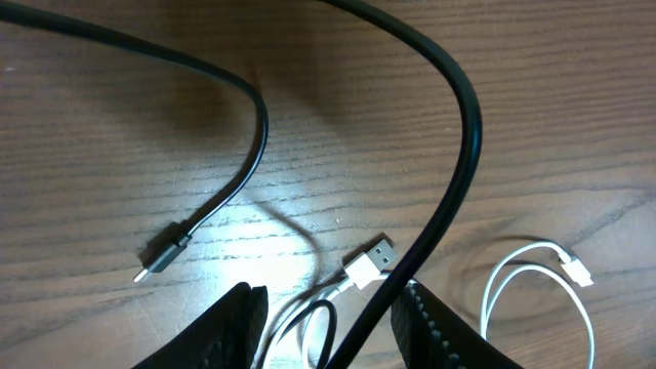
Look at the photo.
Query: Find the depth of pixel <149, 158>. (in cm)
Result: 13 centimeters
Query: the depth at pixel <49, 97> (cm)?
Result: 12 centimeters
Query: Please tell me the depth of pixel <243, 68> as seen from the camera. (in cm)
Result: 13 centimeters
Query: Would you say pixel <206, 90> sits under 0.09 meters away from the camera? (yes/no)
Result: no
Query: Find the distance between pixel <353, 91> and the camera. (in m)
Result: 0.14 meters
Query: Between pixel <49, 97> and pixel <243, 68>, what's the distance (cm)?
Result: 7 centimeters
